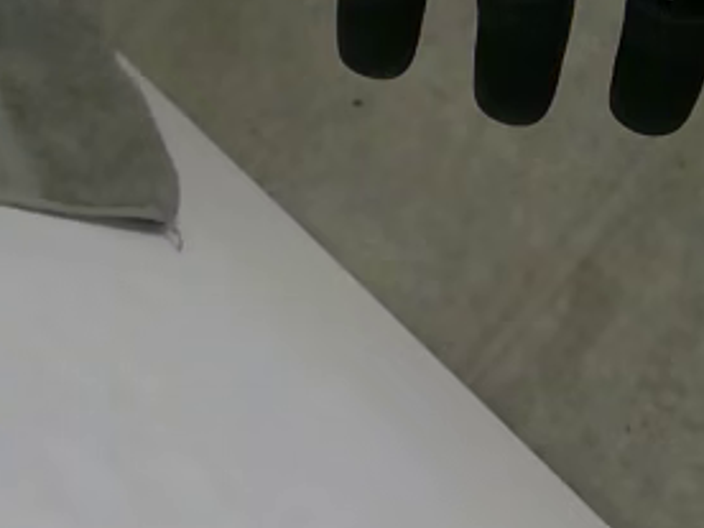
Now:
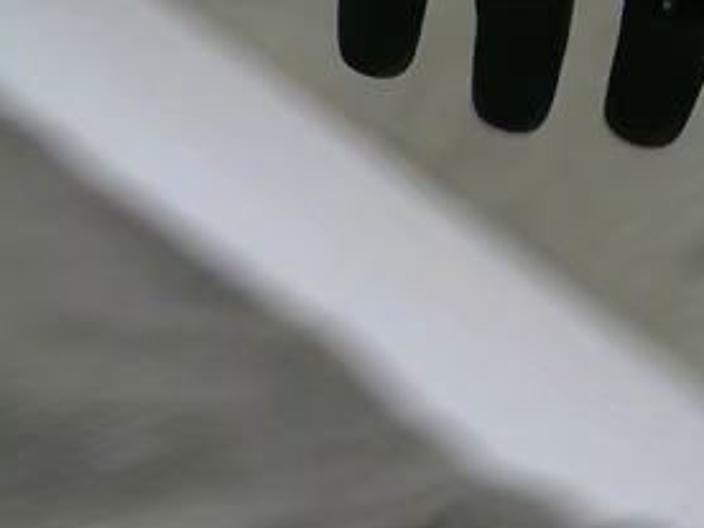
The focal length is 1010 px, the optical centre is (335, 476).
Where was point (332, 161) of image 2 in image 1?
[422, 368]
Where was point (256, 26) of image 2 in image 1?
[364, 234]
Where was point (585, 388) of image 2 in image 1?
out of view
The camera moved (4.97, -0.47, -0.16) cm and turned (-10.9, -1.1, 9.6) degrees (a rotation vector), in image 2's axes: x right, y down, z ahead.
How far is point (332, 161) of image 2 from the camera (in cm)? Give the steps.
Match in image 1: (422, 368)
Lens distortion: small
Without the rotation = (422, 368) rotated by (10.9, 1.1, -9.6) degrees = (409, 152)
Shift in x = 409 - 332 = 77 px
Pixels from centre = 409 - 335 = 74 px
Depth = (focal length * move right - pixels from centre * move ahead) / shift = (1010 * 4.97 - 74 * (-0.16)) / 77 = (5019.7 - (-11.84)) / 77 = 5031.54 / 77 = 65.3 cm
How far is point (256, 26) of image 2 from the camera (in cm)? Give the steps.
Match in image 1: (364, 234)
Lens distortion: small
Without the rotation = (364, 234) rotated by (10.9, 1.1, -9.6) degrees = (326, 16)
Shift in x = 326 - 256 = 70 px
Pixels from centre = 326 - 335 = -9 px
Depth = (focal length * move right - pixels from centre * move ahead) / shift = (1010 * 4.97 - (-9) * (-0.16)) / 70 = (5019.7 - 1.44) / 70 = 5018.26 / 70 = 71.7 cm
